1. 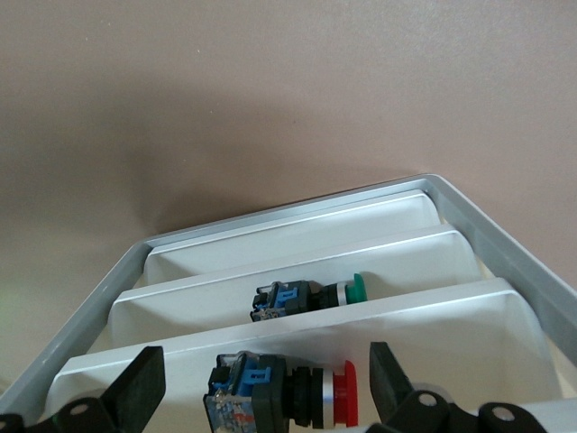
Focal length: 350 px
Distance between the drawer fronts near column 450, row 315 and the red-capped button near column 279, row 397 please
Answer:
0.093m.
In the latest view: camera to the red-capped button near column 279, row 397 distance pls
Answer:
0.170m.
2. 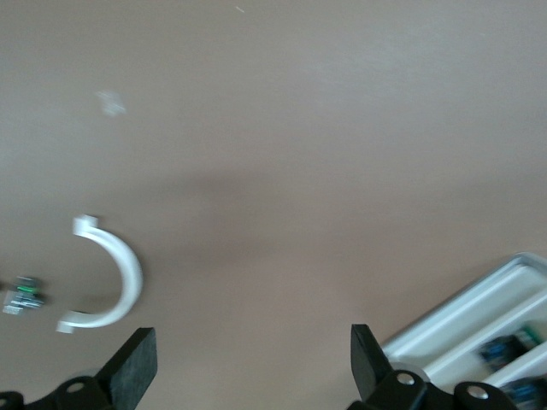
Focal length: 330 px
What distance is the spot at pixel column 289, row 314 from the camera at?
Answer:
0.536m.
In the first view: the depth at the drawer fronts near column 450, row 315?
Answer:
0.171m.
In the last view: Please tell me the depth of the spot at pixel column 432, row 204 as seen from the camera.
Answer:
0.492m.
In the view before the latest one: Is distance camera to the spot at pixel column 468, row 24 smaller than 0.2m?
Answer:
No.
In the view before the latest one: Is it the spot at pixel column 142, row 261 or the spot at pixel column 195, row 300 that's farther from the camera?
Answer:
The spot at pixel column 142, row 261.
